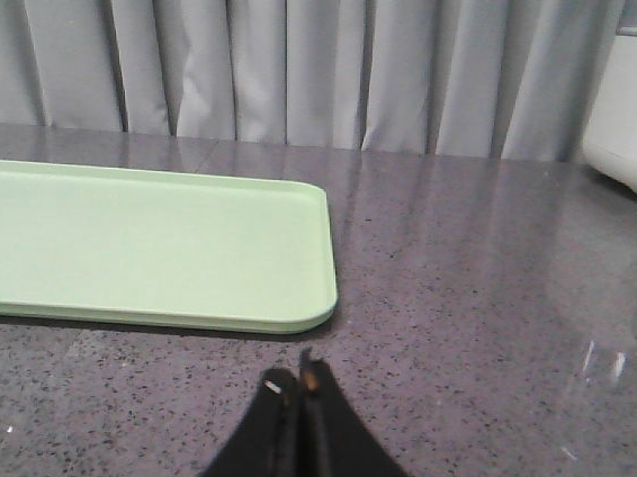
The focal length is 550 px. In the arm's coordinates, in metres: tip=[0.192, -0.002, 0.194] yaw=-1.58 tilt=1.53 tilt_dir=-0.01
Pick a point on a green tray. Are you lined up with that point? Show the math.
Green tray: pixel (34, 239)
Where the gripper would land if it went straight down: below the picture
Error right in the picture ≈ -0.183 m
Error up in the picture ≈ 0.272 m
Picture right, in the arm's axes = (cos(yaw), sin(yaw)) = (cos(-1.58), sin(-1.58)) = (-0.009, -1.000)
Picture up, in the arm's axes = (-sin(yaw), cos(yaw)) = (1.000, -0.009)
Move = error right × picture right + error up × picture up = -0.183 × (-0.009, -1.000) + 0.272 × (1.000, -0.009) = (0.274, 0.181) m
New position = tip + move = (0.192, -0.002) + (0.274, 0.181) = (0.466, 0.179) m
Length of the move = √(0.274² + 0.181²) = 0.328 m
Lined up (within 0.02 m)? 0.328 ≥ 0.02, so no
